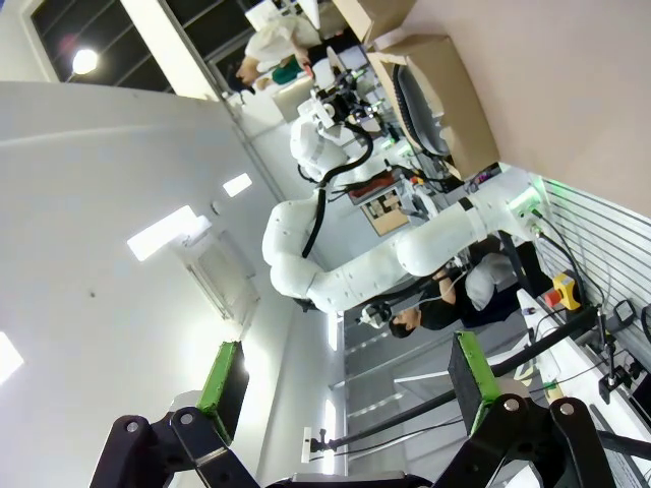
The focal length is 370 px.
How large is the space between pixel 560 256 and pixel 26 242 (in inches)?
86.23

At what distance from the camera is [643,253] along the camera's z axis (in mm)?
462

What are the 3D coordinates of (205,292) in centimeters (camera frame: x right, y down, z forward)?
(-91.8, 31.4, 274.3)

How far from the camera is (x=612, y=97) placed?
0.230 m

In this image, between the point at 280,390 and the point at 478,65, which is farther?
the point at 280,390

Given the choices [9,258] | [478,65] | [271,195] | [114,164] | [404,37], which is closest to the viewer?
[478,65]

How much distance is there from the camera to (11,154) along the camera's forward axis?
4.783ft

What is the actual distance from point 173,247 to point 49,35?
4.975m

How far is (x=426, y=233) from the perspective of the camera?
85.6 centimetres

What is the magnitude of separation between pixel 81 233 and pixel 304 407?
245.4cm

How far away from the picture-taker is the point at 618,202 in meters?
0.304

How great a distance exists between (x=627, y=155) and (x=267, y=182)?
5.663 m

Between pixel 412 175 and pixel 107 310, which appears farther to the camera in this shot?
pixel 412 175

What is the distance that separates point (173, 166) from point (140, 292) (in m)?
1.560

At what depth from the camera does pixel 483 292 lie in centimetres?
273.1

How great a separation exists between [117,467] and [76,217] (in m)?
2.268

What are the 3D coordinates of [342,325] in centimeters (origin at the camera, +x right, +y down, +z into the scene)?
(25.0, 109.2, 536.7)

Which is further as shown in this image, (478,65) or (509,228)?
(509,228)

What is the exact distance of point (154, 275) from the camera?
229.3 centimetres

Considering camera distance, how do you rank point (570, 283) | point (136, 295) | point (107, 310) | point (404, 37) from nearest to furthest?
point (404, 37), point (570, 283), point (107, 310), point (136, 295)

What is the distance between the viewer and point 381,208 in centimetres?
349.9

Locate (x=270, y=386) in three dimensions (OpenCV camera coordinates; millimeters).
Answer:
(-458, 1124, 2917)

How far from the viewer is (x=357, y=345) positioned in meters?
5.047
